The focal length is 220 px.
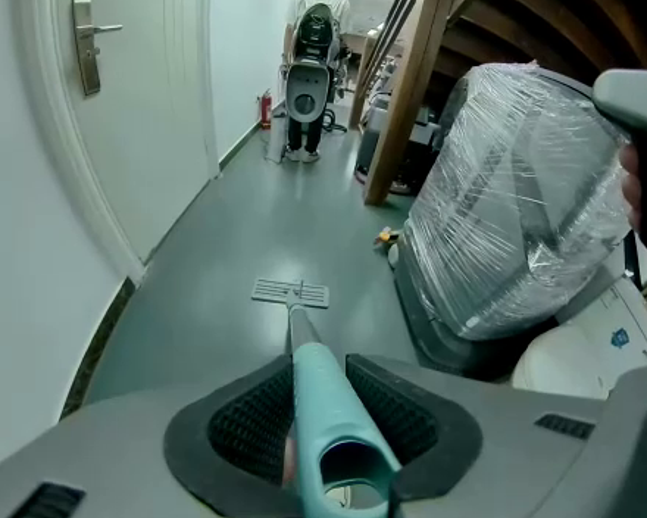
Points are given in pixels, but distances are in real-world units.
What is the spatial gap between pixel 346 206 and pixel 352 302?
0.91 metres

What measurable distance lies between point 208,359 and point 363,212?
4.916 ft

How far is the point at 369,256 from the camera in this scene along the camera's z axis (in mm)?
1462

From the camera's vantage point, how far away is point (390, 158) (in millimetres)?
1546

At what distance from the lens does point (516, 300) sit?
2.136 feet

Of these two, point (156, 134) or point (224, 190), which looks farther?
point (224, 190)

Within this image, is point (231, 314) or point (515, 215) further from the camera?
point (231, 314)

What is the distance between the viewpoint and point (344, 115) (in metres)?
3.87

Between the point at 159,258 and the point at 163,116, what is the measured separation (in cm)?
84.5

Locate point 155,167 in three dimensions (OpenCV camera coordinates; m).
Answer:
(-0.966, -0.522, 1.028)

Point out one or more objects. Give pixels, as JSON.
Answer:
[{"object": "person", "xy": [343, 12]}]

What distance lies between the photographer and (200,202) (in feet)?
5.18

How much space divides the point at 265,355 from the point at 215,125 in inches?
73.45

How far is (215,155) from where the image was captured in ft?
5.53

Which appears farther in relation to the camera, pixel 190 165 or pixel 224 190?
pixel 224 190

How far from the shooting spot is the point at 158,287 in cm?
104.3

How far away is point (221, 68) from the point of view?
1.41 metres

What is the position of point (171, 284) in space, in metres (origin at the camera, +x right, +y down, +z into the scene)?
(-0.834, 0.148, 1.074)
